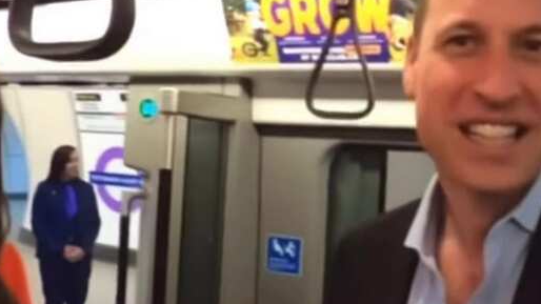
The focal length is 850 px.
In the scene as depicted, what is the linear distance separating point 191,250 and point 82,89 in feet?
5.29

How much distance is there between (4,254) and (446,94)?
3.17 ft

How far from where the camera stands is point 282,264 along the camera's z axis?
340 cm

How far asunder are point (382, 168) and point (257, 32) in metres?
0.70

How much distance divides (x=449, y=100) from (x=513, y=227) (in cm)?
22

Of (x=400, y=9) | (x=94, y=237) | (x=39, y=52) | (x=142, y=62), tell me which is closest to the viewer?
(x=39, y=52)

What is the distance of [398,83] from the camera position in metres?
3.06

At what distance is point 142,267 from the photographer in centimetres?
315

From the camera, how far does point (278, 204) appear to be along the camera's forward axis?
11.2 feet

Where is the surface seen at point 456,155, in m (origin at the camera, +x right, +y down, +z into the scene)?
(0.22, 0.00, 1.04)

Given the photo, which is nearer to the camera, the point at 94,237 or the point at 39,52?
the point at 39,52

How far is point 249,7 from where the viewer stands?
326cm

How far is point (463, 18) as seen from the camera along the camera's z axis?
1046 mm

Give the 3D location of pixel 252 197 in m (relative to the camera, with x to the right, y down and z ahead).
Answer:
(-0.07, 0.18, 3.45)

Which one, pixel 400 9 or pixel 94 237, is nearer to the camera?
pixel 400 9

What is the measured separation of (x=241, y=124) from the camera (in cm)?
332

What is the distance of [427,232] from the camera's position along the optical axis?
126 centimetres

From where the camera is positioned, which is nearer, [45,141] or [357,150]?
[357,150]

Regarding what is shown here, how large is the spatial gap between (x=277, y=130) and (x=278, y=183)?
209 millimetres

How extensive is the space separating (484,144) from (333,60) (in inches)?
82.0

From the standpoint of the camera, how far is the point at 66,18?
393 cm

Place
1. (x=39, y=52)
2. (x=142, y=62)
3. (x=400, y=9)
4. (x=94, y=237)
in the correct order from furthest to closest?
(x=94, y=237) → (x=142, y=62) → (x=400, y=9) → (x=39, y=52)

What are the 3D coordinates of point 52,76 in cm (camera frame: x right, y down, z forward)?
(-103, -36, 397)
